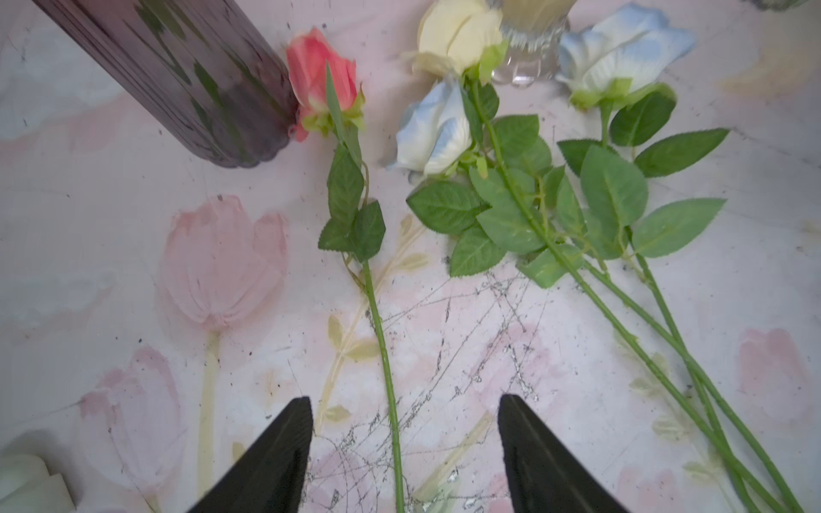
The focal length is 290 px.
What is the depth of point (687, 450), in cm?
21.8
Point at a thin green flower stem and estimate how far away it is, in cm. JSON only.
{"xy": [366, 268], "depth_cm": 23.2}
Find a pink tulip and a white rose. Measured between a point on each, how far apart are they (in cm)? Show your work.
Pink tulip: pixel (132, 431), depth: about 23.2 cm
White rose: pixel (460, 24), depth: about 21.6 cm
Offset across the image: about 39.5 cm
Depth offset = 23.2 - 21.6 = 1.6 cm
Straight-line distance = sqrt(offset across the image^2 + depth offset^2) = sqrt(39.5^2 + 1.6^2) = 39.5 cm
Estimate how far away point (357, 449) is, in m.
0.225
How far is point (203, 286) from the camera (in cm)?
24.6
